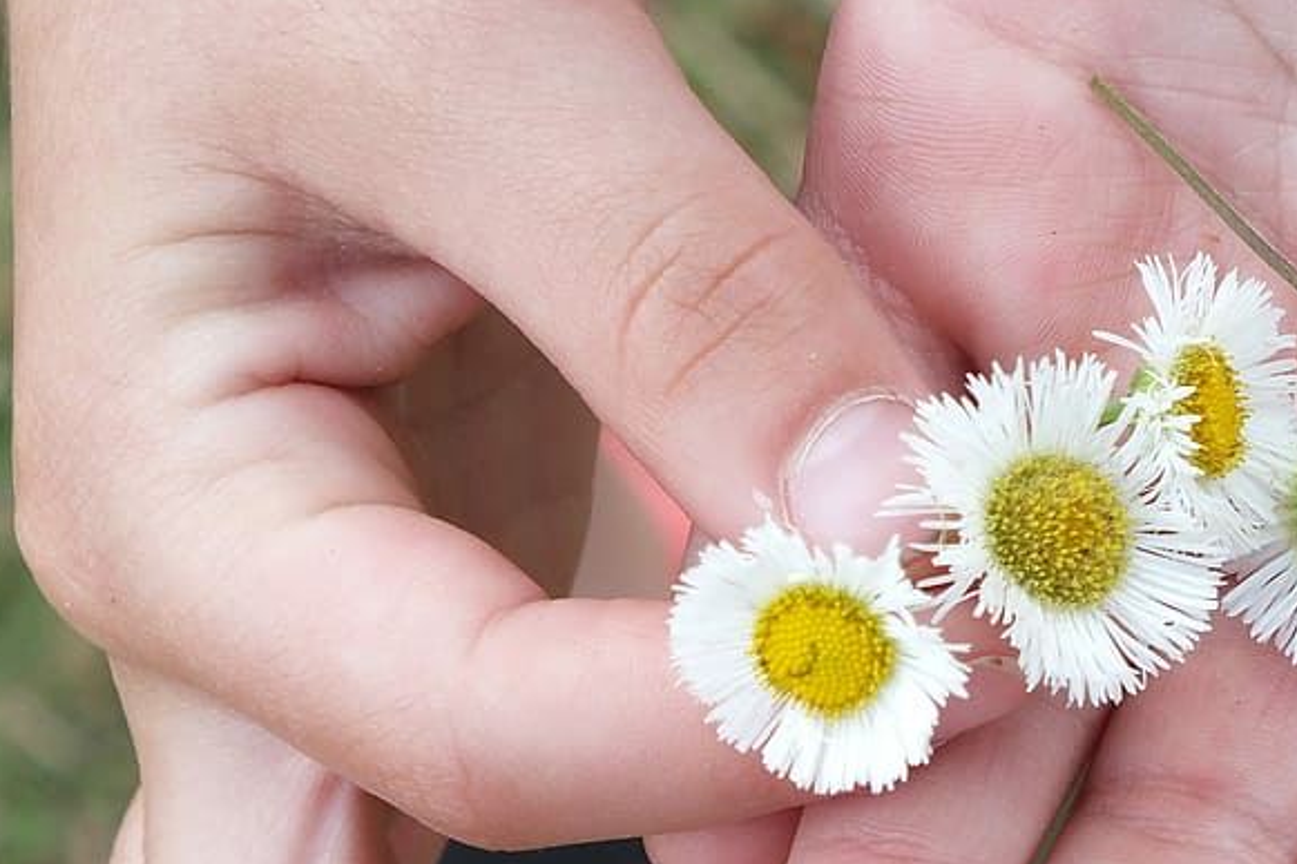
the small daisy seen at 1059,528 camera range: 20.8 cm
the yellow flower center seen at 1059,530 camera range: 20.8 cm
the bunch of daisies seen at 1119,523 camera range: 21.1 cm
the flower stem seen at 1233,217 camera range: 21.7 cm
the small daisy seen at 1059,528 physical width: 2.1 cm
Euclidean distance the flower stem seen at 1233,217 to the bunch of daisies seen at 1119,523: 2.2 cm
